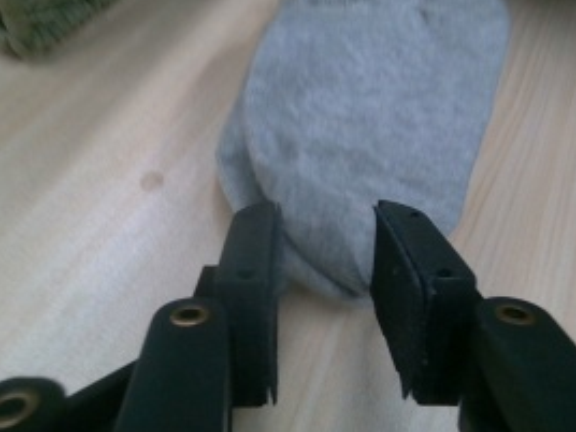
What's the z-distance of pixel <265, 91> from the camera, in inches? Depth: 4.6in.
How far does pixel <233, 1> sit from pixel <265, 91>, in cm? Estimated: 7.5cm.
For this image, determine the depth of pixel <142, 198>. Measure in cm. 12.6cm or so.
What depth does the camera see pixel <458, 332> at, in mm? I'd estimate 74mm.
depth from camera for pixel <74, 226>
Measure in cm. Close to 11.7cm.
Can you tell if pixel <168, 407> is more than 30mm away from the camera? Yes
